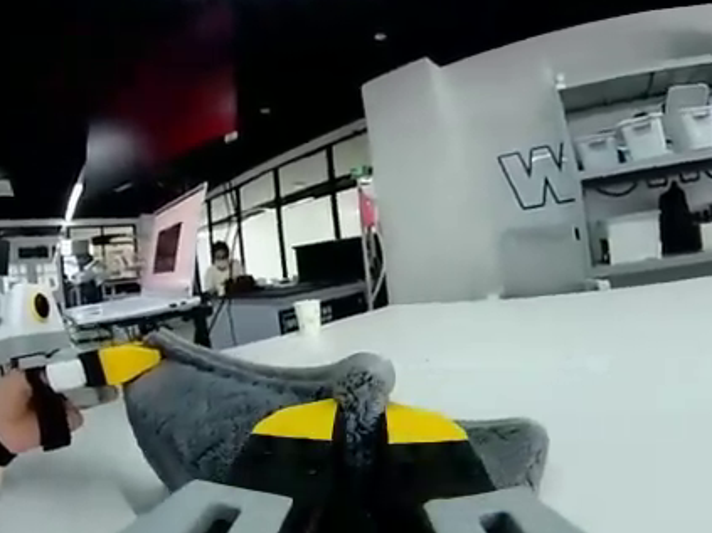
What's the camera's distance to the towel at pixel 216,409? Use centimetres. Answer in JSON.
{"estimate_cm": 18.2}
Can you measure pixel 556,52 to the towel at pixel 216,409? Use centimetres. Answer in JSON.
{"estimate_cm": 311.2}
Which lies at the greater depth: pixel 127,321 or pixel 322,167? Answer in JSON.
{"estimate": "pixel 322,167"}
